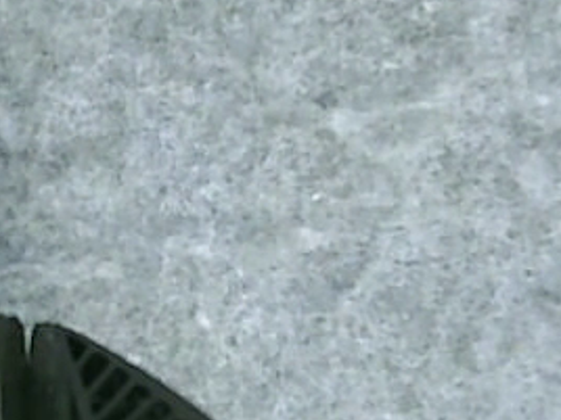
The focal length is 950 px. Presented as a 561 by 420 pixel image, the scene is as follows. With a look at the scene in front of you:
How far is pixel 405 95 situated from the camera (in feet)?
0.49

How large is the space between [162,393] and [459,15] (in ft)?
0.25

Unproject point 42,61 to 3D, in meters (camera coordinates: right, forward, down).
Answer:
(-0.036, 0.140, -0.022)

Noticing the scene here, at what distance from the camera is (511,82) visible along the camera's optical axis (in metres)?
0.15

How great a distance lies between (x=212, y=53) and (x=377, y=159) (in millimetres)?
30

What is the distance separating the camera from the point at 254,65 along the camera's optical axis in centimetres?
14.5

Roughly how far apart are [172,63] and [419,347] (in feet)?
0.19

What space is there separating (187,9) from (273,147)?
0.03 m

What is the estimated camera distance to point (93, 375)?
0.12 meters

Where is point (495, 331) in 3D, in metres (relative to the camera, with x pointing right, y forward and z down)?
(0.032, 0.155, 0.018)

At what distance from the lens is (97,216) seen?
5.63 inches

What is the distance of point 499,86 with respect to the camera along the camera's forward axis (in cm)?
15.2

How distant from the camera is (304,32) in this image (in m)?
0.15

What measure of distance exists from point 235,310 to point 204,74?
0.04 m

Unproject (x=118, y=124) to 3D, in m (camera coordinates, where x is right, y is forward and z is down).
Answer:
(-0.024, 0.142, -0.013)

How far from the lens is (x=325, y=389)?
152 millimetres

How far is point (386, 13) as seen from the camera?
14.8 centimetres

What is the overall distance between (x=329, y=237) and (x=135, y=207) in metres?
0.03
